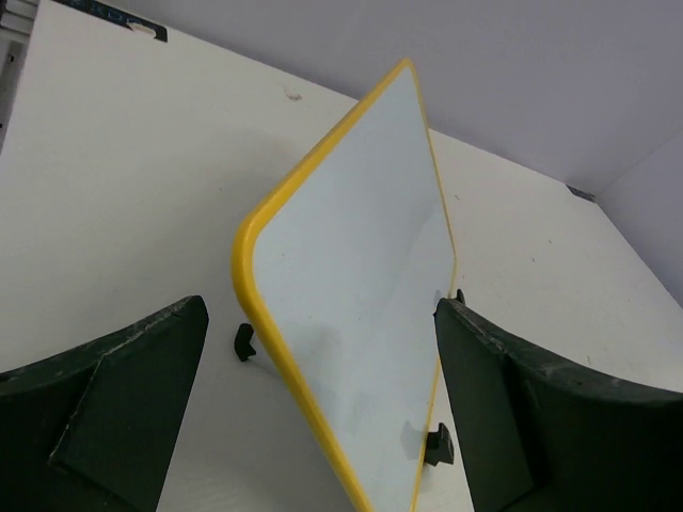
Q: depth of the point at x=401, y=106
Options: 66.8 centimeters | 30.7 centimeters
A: 30.7 centimeters
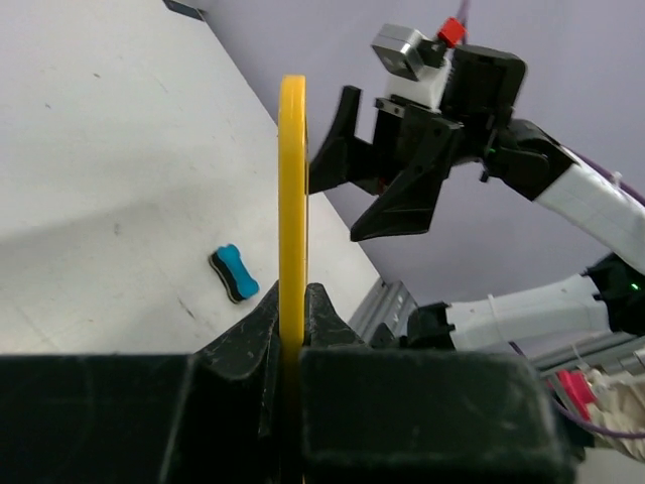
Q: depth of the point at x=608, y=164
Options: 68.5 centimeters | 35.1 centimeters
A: 68.5 centimeters
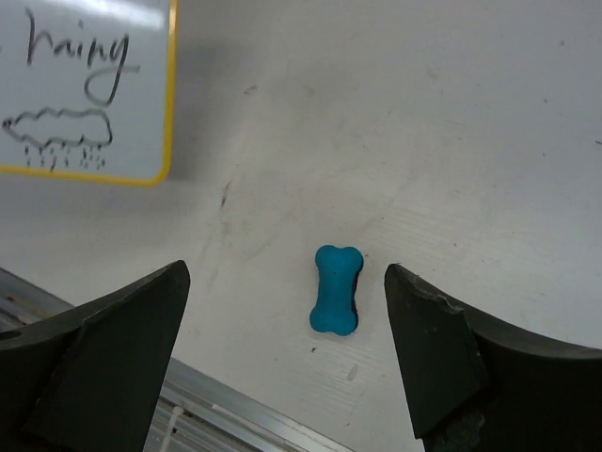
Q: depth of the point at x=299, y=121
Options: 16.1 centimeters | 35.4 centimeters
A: 35.4 centimeters
